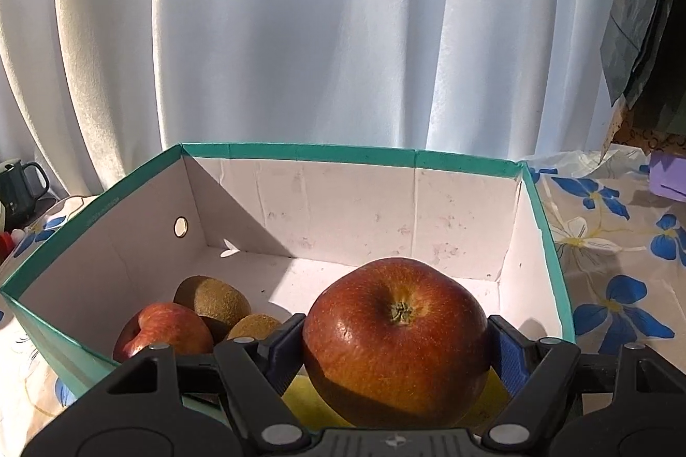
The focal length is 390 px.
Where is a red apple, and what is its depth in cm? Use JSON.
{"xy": [397, 341], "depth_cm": 10.3}
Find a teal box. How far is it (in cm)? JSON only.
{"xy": [340, 152], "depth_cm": 27.5}
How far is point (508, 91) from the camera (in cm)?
45.1
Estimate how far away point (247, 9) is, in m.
0.355
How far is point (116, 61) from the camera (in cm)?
34.3
